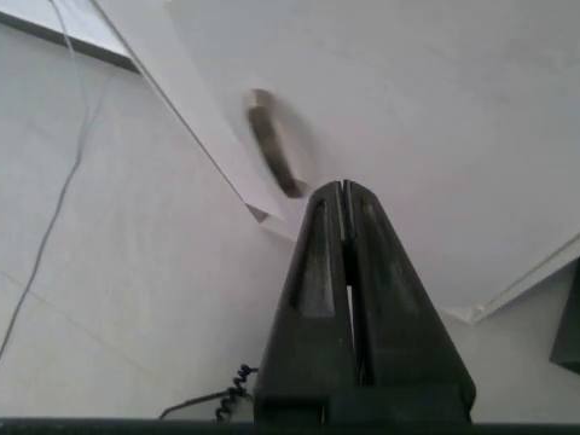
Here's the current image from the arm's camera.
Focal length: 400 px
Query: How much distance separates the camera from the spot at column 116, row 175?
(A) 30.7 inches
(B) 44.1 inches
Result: B
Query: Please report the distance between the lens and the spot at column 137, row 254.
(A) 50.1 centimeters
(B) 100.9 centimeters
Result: B
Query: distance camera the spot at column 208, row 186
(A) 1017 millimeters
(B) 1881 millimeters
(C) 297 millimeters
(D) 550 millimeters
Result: A
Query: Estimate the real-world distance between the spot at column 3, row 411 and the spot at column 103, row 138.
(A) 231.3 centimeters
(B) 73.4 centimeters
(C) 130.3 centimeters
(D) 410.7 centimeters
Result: B
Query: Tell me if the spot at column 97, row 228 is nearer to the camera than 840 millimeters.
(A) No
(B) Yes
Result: A
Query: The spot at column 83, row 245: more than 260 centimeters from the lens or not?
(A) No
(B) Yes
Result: A
